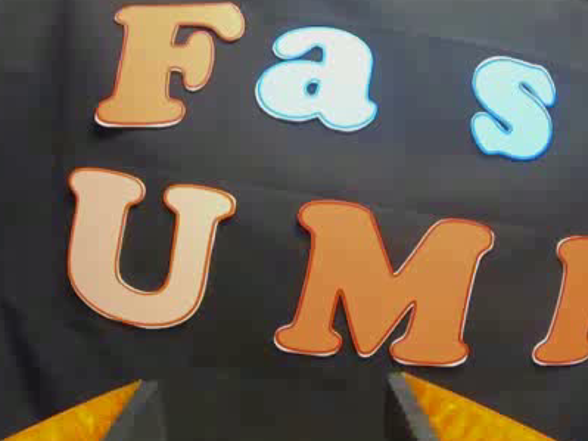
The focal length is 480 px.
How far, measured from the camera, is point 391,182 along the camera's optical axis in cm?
78.1

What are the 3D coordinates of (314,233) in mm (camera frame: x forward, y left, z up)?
(763, -34, -25)

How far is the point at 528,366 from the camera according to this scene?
78.4cm

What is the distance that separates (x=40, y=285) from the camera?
0.772 metres

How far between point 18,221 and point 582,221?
3.546 feet

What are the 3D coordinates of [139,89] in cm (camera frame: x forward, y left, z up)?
(81.2, 28.8, 27.5)

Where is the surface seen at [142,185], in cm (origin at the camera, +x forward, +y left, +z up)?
(78.3, 26.3, 6.6)

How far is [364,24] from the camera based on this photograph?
0.818 m

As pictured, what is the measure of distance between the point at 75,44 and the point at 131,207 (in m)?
0.404

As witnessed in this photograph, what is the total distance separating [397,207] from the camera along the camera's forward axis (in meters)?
0.777

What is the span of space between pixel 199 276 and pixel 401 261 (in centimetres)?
33.7

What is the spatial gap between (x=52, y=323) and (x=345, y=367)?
1.751 ft

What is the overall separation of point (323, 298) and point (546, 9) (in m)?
0.822

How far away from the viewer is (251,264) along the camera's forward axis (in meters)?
0.771

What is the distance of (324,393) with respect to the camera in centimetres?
78.0

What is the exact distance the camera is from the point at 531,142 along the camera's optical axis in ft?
2.593

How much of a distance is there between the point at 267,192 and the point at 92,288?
1.194 feet

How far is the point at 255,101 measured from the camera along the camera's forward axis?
798 millimetres
